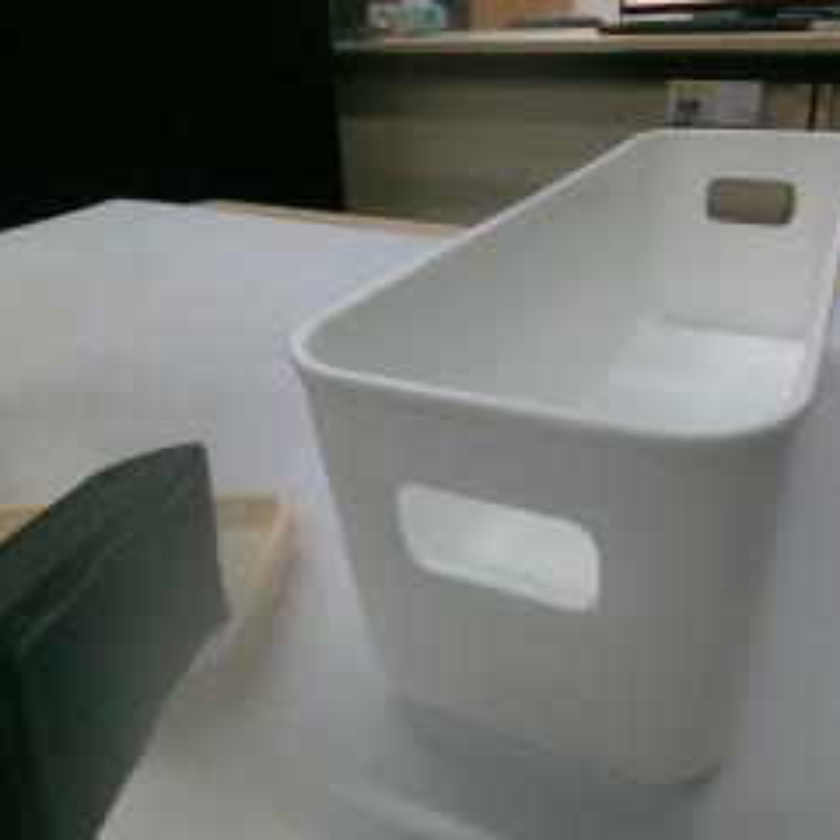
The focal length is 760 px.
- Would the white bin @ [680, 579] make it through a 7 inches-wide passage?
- Yep
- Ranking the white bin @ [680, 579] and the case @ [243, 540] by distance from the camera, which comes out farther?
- The case
